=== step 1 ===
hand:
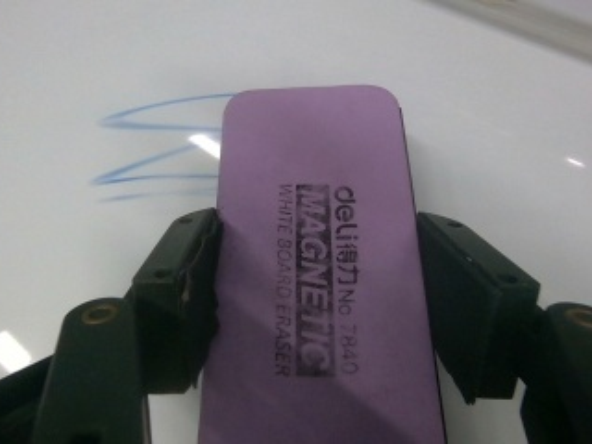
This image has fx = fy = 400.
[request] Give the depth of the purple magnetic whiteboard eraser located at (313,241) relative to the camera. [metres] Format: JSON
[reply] {"answer_m": 0.092}
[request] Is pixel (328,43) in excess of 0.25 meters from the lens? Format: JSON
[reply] {"answer": false}
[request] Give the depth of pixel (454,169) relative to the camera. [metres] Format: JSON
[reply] {"answer_m": 0.138}
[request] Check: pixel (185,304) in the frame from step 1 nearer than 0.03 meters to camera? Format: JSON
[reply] {"answer": false}
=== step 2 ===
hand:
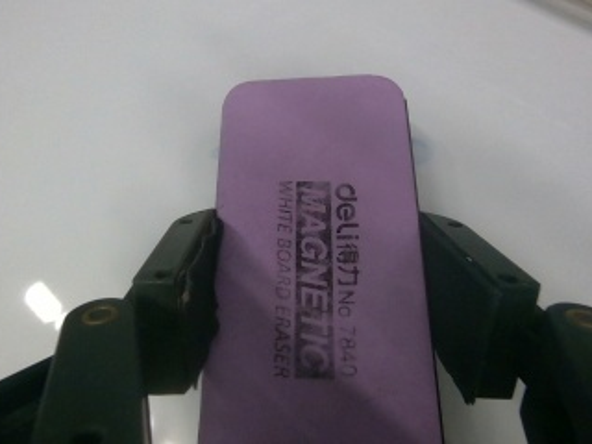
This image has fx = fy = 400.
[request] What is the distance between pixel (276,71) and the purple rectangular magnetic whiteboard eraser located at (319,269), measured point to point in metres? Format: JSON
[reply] {"answer_m": 0.091}
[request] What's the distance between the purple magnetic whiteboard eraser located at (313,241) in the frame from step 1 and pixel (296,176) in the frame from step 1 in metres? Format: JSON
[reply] {"answer_m": 0.018}
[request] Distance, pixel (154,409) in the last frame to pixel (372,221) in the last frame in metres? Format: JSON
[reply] {"answer_m": 0.076}
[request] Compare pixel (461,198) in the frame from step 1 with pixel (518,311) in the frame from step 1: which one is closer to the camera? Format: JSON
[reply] {"answer": "pixel (518,311) in the frame from step 1"}
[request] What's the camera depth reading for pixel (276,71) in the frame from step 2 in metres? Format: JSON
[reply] {"answer_m": 0.150}
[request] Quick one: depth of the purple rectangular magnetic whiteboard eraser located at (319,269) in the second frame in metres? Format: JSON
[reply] {"answer_m": 0.088}
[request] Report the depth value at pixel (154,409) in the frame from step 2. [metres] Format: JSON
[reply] {"answer_m": 0.106}
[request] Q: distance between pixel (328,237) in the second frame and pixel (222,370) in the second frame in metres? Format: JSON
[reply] {"answer_m": 0.036}
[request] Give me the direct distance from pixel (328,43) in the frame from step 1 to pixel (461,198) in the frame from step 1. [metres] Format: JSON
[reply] {"answer_m": 0.081}
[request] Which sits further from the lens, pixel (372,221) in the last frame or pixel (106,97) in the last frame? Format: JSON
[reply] {"answer": "pixel (106,97) in the last frame"}
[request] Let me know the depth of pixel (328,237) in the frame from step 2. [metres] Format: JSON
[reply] {"answer_m": 0.090}
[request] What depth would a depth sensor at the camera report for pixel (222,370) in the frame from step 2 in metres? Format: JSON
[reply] {"answer_m": 0.083}
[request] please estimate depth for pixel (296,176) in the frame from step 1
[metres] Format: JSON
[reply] {"answer_m": 0.099}
